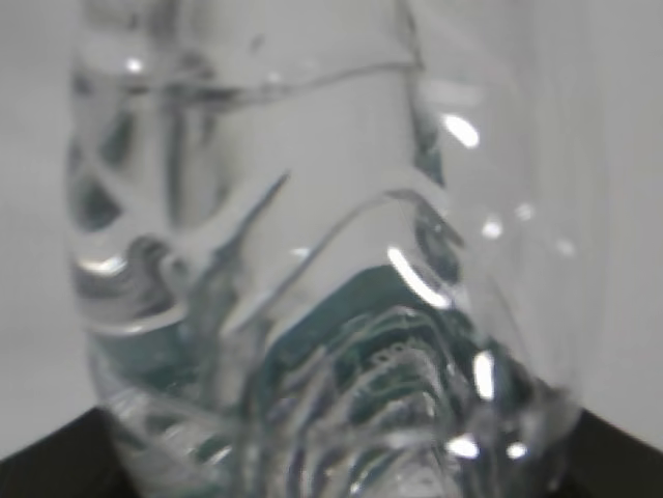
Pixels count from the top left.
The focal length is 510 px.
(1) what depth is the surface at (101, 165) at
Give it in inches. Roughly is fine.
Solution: Its depth is about 12 inches.
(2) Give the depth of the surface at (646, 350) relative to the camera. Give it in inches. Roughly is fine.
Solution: About 15 inches from the camera.
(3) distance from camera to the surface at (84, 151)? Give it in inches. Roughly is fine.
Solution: Roughly 12 inches.
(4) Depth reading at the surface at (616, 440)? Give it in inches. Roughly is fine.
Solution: Its depth is about 3 inches.
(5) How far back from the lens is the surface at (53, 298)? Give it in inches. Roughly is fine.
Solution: Maybe 12 inches.
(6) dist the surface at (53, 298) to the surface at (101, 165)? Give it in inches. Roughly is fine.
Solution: Looks like 3 inches.
